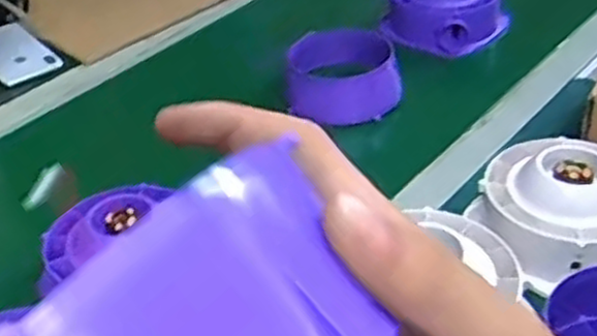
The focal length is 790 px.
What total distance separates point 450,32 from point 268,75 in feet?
0.730

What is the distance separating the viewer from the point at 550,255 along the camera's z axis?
593mm

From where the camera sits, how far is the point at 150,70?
0.921 metres

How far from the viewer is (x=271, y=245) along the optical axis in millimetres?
181

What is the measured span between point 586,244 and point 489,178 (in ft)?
0.323

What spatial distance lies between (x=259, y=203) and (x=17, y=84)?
78.6 centimetres

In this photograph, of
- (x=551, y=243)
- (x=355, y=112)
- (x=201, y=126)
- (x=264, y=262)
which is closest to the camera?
(x=264, y=262)

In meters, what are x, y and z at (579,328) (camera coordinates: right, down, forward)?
(0.179, 0.102, 0.519)

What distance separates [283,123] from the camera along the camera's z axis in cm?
23.7

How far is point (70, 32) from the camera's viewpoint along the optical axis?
123.2 cm

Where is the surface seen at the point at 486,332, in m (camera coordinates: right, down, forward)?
(0.043, 0.038, 0.185)

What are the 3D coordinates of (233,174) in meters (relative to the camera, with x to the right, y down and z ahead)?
(-0.015, 0.001, 0.184)

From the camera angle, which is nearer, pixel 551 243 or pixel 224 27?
pixel 551 243

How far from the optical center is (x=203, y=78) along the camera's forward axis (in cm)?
94.3

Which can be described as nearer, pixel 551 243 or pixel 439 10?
pixel 551 243

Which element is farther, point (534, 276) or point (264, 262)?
point (534, 276)

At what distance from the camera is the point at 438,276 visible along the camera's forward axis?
0.182m

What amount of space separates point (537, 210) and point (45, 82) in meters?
0.575

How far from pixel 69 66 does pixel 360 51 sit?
35.7cm

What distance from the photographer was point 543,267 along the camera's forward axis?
599 millimetres

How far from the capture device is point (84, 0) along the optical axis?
122.7cm

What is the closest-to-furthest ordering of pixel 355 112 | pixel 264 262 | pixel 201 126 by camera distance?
pixel 264 262, pixel 201 126, pixel 355 112

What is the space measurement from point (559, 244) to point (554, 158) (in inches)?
3.10
